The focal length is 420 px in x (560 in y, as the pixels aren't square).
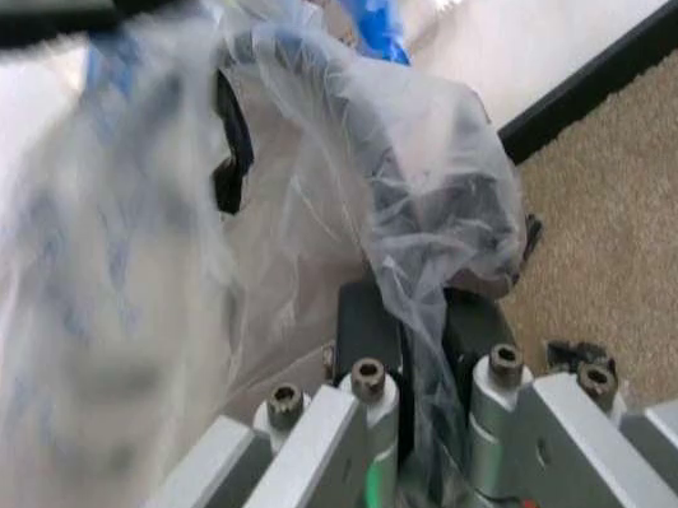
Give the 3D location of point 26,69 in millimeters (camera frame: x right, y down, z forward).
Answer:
(-259, -115, 354)

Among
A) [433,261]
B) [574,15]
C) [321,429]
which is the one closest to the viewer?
[321,429]

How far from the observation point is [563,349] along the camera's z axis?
38.2cm

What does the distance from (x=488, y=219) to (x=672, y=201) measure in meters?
0.40

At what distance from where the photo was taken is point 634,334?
0.36 m

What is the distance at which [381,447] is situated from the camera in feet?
0.28

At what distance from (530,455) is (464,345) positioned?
0.02 m

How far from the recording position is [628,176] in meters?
0.42

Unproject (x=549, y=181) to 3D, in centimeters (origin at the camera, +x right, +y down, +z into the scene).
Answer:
(24.2, -6.2, 46.2)

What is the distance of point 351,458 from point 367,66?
0.09 meters

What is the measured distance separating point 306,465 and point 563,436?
0.143 feet

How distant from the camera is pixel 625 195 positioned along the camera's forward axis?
41.2cm

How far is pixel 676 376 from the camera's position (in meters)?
0.33

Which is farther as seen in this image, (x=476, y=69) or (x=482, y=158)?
(x=476, y=69)

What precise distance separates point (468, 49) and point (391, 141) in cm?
34.7

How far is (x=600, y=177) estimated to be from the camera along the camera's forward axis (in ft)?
1.42

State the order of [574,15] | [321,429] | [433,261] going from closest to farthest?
[321,429]
[433,261]
[574,15]

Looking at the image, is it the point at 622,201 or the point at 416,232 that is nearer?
the point at 416,232

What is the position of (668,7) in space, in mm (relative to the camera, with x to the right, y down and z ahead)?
(347, -195, 418)

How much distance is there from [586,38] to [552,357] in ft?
0.84

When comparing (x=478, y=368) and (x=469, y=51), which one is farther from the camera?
(x=469, y=51)

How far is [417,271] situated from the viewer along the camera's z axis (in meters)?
0.10

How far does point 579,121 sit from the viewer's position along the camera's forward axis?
0.47 meters
